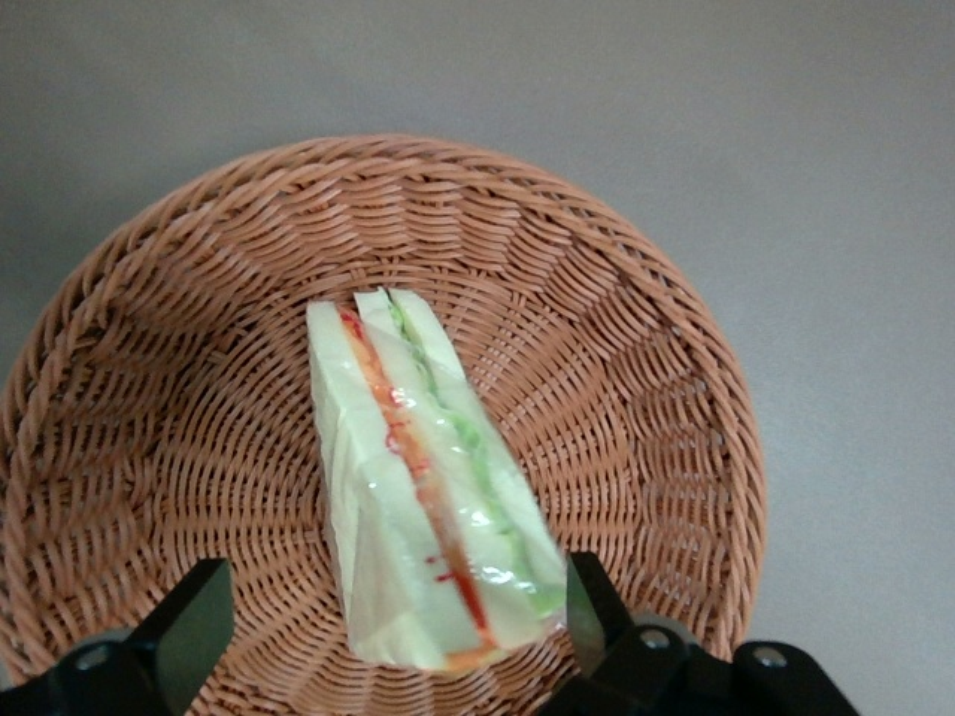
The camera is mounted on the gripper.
pos of the sandwich relative to cam, x right, y down, z forward, in cm
(-0.9, 5.8, 17.0)
